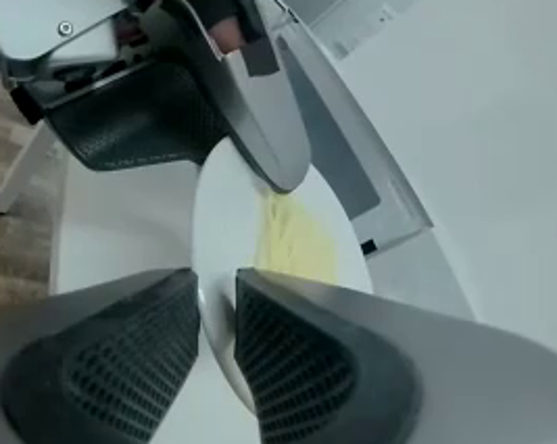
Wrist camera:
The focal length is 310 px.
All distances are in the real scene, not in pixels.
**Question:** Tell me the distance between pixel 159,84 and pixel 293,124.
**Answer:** 69 mm

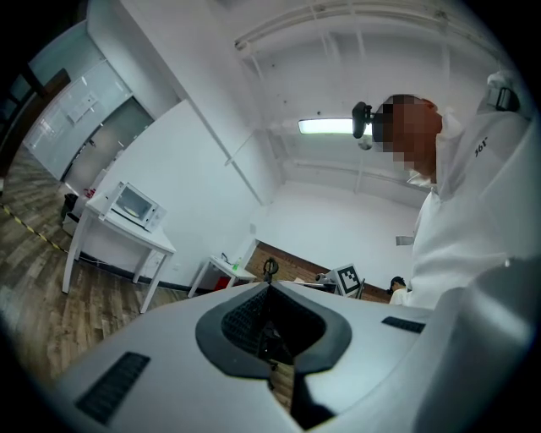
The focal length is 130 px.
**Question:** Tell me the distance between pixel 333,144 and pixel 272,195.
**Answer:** 1719 mm

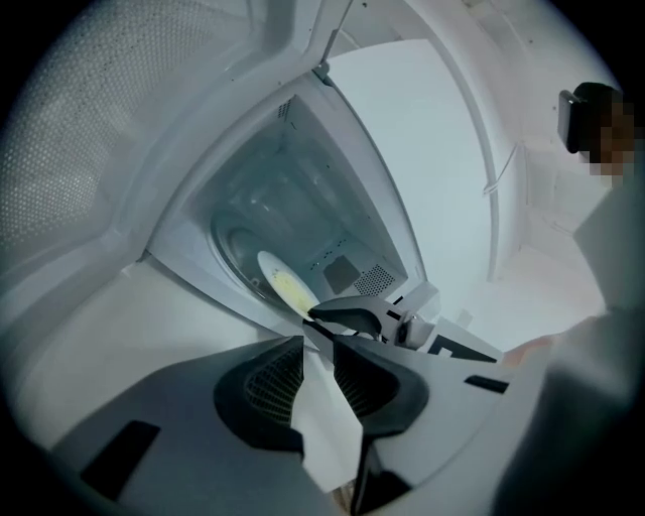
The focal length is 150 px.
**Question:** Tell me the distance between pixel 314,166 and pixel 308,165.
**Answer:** 22 mm

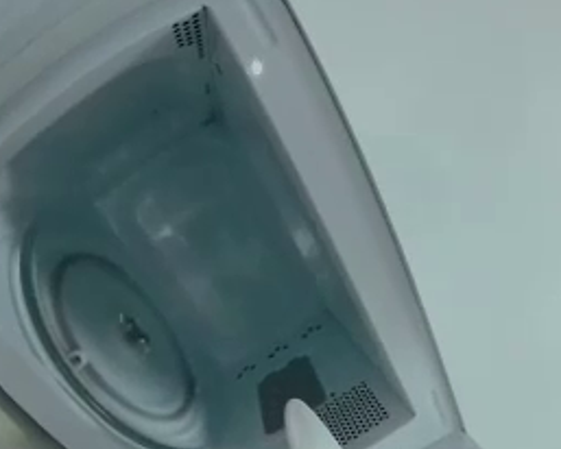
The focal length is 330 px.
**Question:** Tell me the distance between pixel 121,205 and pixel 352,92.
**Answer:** 330 mm

